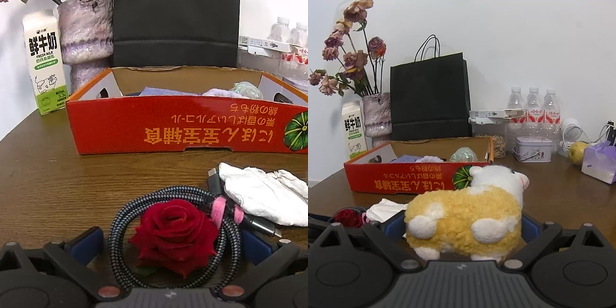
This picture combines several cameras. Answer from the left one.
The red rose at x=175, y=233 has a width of 4.7cm.
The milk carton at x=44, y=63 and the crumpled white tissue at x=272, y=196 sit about 44.8cm from each other.
